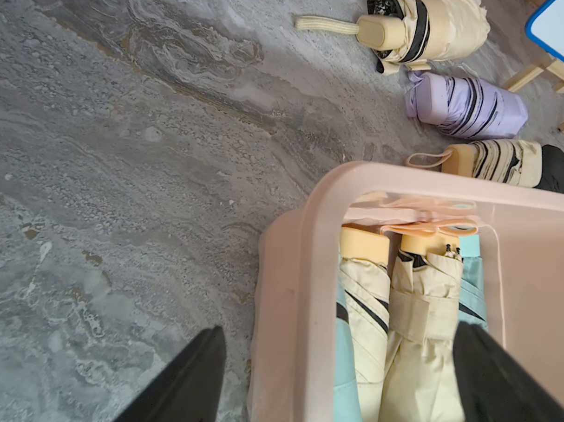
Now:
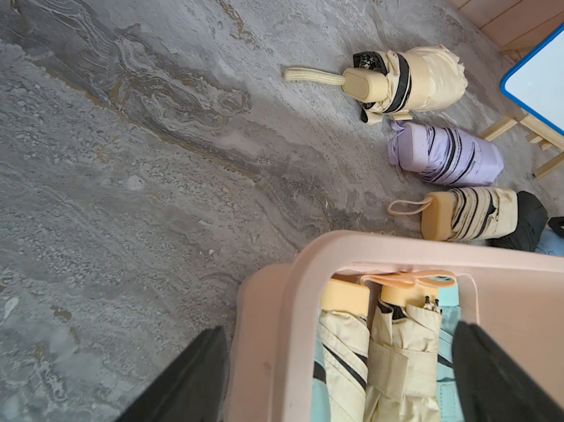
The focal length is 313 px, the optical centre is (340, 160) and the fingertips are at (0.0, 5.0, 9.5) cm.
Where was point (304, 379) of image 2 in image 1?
[328, 301]
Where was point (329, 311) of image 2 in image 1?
[349, 259]
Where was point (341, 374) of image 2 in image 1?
[363, 318]
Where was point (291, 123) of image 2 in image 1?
[304, 74]
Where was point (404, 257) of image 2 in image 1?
[423, 189]
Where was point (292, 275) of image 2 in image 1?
[312, 202]
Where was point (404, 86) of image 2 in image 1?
[422, 31]
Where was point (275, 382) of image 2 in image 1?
[300, 304]
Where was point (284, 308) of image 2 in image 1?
[305, 235]
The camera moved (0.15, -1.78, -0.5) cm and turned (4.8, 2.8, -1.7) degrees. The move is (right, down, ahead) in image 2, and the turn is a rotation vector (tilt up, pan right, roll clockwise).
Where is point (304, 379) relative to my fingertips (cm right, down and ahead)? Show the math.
Same point in image 1: (328, 301)
Lens distortion: small, but non-square pixels can throw off triangulation
Depth ≈ 11.5 cm
Right of the camera ≈ -1.3 cm
Down from the camera ≈ 7.5 cm
Offset = (right, down, depth) - fingertips = (-1.3, 7.5, 11.5) - (0.0, 5.0, 9.5) = (-1.3, 2.5, 2.0) cm
Would the fingertips close on that exact spot? no
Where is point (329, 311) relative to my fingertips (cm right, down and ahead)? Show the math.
Same point in image 1: (349, 259)
Lens distortion: small, but non-square pixels can throw off triangulation
Depth ≈ 24.3 cm
Right of the camera ≈ -0.8 cm
Down from the camera ≈ 11.0 cm
Offset = (right, down, depth) - fingertips = (-0.8, 11.0, 24.3) - (0.0, 5.0, 9.5) = (-0.8, 6.0, 14.8) cm
Would the fingertips close on that exact spot? no
